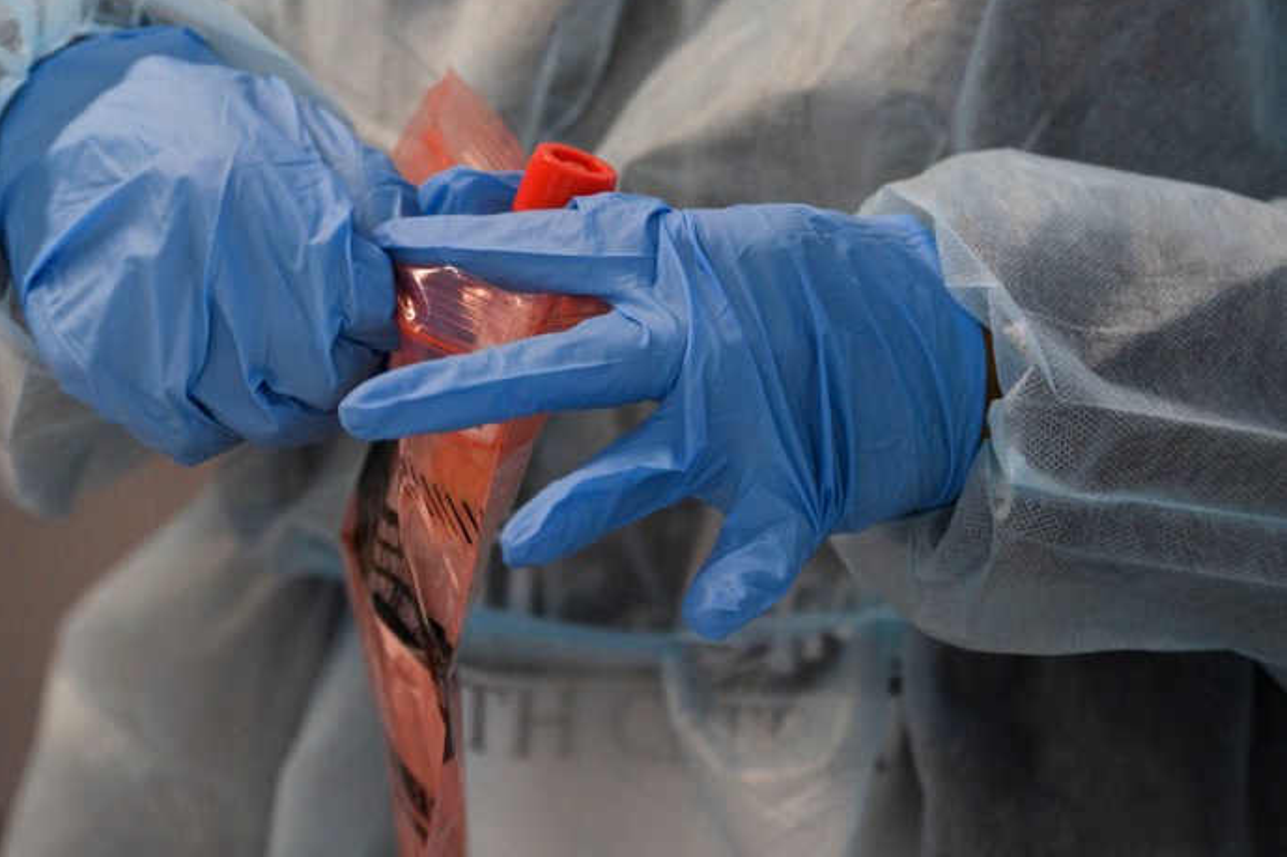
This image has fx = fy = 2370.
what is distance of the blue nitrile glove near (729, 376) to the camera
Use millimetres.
675 mm
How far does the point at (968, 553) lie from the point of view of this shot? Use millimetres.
706 mm
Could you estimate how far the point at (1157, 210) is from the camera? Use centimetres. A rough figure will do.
71 cm
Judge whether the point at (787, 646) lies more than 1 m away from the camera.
no
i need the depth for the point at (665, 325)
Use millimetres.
671 mm
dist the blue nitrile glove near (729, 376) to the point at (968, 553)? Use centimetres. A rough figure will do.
10 cm
